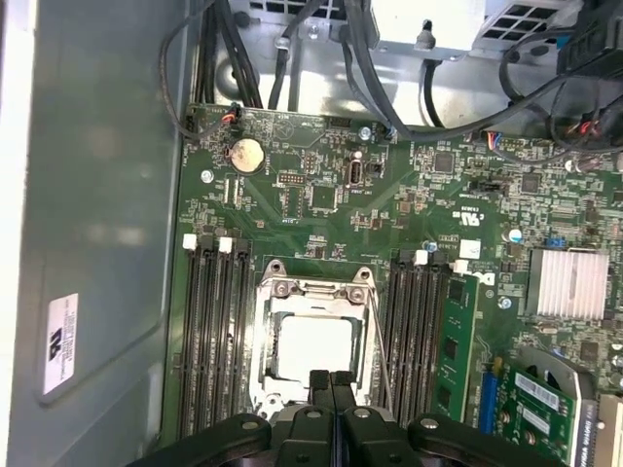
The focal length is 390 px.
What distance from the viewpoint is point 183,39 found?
0.725ft

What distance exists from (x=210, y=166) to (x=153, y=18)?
0.083m

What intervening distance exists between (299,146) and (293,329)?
0.112 meters

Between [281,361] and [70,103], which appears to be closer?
[70,103]

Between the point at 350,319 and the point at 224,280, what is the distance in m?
0.081

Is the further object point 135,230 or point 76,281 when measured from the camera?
point 135,230

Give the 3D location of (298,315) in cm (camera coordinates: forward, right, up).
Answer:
(23.5, -0.7, -4.7)

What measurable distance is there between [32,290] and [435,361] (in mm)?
214

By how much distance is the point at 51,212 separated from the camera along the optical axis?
0.116 metres

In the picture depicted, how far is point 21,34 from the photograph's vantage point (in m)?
0.087

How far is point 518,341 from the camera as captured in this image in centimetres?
24.9

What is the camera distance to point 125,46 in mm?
154

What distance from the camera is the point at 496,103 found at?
0.257 m

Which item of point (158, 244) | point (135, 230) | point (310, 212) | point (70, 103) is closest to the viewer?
point (70, 103)

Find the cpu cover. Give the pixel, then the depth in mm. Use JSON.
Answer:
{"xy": [317, 288], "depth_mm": 235}

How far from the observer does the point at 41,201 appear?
4.34 inches

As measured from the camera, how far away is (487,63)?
0.844ft

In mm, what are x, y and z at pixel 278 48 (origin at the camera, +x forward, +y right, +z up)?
(248, -20, 122)
